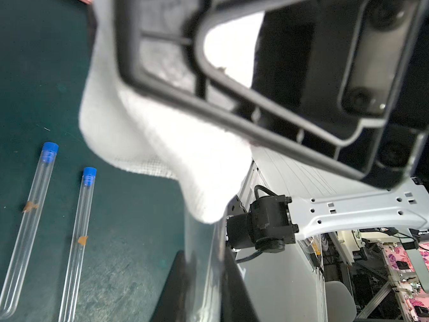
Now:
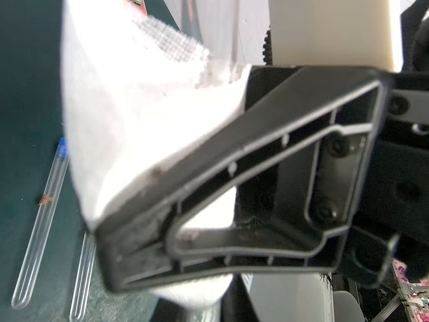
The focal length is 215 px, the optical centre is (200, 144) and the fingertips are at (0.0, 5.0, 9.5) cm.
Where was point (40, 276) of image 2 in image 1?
[26, 284]
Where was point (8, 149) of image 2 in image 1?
out of view
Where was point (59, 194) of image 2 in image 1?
[44, 201]
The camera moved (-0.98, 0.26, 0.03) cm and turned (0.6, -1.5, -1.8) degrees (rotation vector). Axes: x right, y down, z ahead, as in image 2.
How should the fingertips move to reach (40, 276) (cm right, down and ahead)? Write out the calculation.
Same point in image 1: (26, 284)
Lens distortion: small
Corrected for the turn = (26, 284) rotated by (-0.6, 1.5, 1.8) degrees = (30, 279)
Disparity in x = 30 − 40 = -10 px
Pixels from centre = 30 − 200 = -170 px
Depth = (focal length × move right − pixels from centre × move ahead) ÷ disparity = (215 × (-0.98) − (-170) × 0.03) ÷ (-10) = (-210.7 − (-5.1)) ÷ (-10) = -205.6 ÷ (-10) = 20.6 cm
Right of the camera ≈ -15.4 cm
Down from the camera ≈ 11.9 cm
From the fingertips = (right, down, depth) − fingertips = (-15.4, 11.9, 20.6) − (0.0, 5.0, 9.5) = (-15.4, 6.9, 11.1) cm
Between the fingers? no
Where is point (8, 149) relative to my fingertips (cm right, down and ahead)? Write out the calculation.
Same point in image 1: out of view, so can't triangulate
Depth ≈ 22.1 cm
Right of the camera ≈ -19.9 cm
Down from the camera ≈ 0.5 cm
From the fingertips = (right, down, depth) − fingertips = (-19.9, 0.5, 22.1) − (0.0, 5.0, 9.5) = (-19.9, -4.5, 12.6) cm
Between the fingers? no
